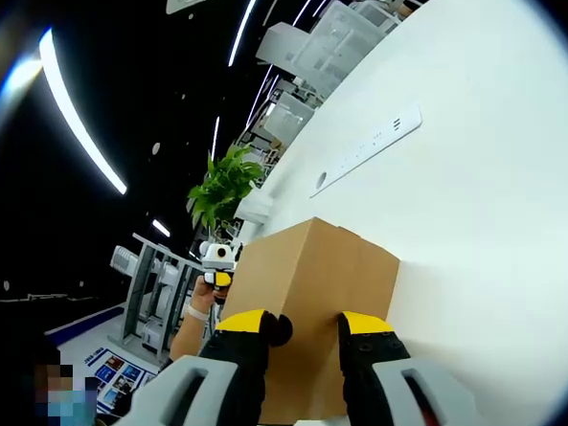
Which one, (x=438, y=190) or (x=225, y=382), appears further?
(x=438, y=190)

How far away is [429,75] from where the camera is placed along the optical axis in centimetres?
22.3

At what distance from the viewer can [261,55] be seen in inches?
163.11

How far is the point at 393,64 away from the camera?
37.0 cm

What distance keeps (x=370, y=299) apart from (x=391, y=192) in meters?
0.161

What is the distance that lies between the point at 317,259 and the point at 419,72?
0.413 m

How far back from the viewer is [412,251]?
0.175m

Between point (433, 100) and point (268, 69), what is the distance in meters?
5.672

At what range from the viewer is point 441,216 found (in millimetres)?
156

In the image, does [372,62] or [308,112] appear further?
[308,112]

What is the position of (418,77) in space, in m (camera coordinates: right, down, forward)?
(0.250, -0.267, 0.255)

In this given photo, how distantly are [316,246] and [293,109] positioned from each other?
1840 millimetres

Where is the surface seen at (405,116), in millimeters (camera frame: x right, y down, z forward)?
(203, -168, 269)

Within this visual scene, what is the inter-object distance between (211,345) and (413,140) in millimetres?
317

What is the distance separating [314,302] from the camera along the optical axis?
0.391 ft

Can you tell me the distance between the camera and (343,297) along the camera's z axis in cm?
12.9

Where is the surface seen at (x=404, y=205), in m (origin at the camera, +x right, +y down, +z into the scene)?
(0.145, -0.011, 0.213)

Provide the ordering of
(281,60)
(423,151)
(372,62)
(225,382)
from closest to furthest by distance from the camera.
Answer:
1. (225,382)
2. (423,151)
3. (372,62)
4. (281,60)

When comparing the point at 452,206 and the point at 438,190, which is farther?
the point at 438,190

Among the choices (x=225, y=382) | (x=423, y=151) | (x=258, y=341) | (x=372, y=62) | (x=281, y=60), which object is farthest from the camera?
(x=281, y=60)

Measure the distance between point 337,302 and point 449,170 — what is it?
0.595 feet

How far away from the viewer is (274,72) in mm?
4465

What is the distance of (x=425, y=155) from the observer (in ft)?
0.662
